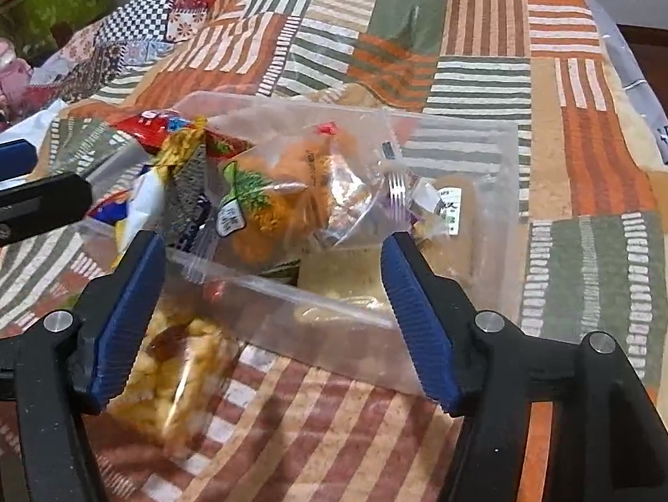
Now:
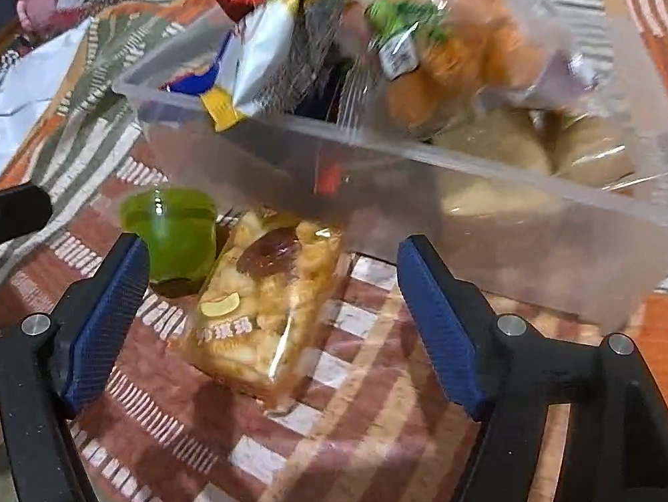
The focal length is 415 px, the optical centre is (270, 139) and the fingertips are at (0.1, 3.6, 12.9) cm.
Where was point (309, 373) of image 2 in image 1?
[203, 432]
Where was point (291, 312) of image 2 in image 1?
[181, 386]
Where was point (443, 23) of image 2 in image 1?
[264, 192]
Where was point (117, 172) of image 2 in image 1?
[71, 265]
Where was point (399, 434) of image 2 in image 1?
[266, 480]
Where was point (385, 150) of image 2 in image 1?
[234, 280]
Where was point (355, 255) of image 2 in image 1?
[243, 343]
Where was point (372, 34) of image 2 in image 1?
[225, 192]
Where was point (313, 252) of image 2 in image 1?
[199, 344]
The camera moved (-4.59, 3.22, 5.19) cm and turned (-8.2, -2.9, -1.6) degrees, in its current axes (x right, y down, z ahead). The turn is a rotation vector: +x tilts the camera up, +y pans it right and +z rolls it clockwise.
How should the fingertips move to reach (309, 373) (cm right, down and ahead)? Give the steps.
In image 1: (203, 432)
Lens distortion: too large to triangulate
Estimated depth ≈ 15.0 cm
Right of the camera ≈ 1.6 cm
Down from the camera ≈ 9.6 cm
From the fingertips = (right, down, depth) - fingertips = (1.6, 9.6, 15.0) - (0.1, 3.6, 12.9) = (1.5, 6.0, 2.1) cm
Would closing now pinch that exact spot? no
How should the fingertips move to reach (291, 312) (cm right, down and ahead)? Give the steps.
In image 1: (181, 386)
Lens distortion: too large to triangulate
Estimated depth ≈ 14.2 cm
Right of the camera ≈ 0.8 cm
Down from the camera ≈ 6.3 cm
From the fingertips = (right, down, depth) - fingertips = (0.8, 6.3, 14.2) - (0.1, 3.6, 12.9) = (0.7, 2.7, 1.3) cm
Would closing now pinch that exact spot? no
